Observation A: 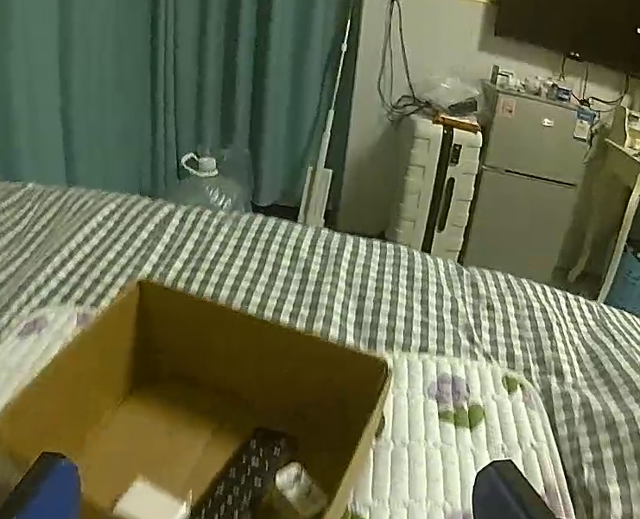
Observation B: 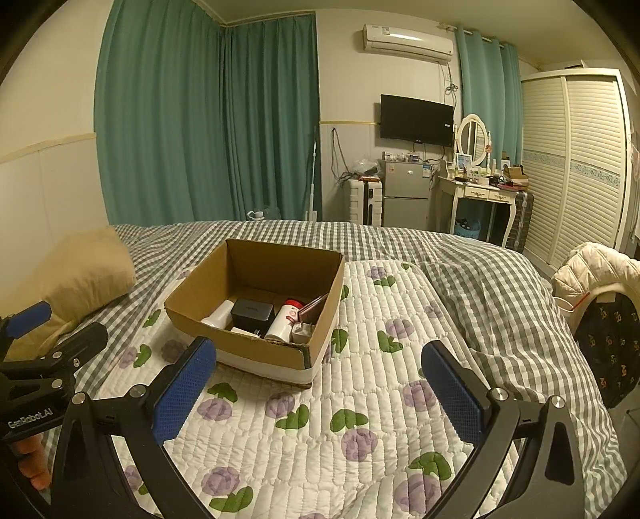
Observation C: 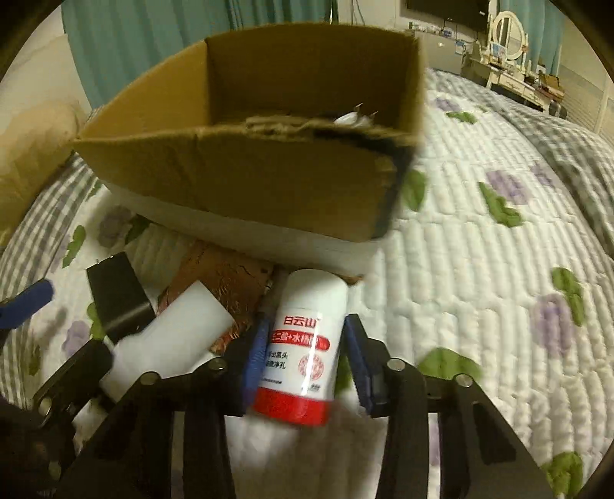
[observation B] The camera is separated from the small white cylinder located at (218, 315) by 37.8 centimeters.
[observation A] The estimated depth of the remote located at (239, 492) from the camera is 37.5 centimeters.
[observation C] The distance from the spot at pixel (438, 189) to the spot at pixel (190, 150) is 17.2 centimeters.
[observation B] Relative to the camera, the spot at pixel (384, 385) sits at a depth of 29.2 centimeters.
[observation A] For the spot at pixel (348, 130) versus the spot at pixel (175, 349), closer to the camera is the spot at pixel (175, 349).
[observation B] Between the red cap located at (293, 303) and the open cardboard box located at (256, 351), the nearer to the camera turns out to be the open cardboard box.
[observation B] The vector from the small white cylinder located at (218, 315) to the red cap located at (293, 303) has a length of 12.8 centimeters.
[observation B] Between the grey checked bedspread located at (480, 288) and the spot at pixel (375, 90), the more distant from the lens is the spot at pixel (375, 90).
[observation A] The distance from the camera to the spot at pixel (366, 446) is 34.1 centimeters.
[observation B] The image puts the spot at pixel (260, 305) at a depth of 40.1 centimeters.
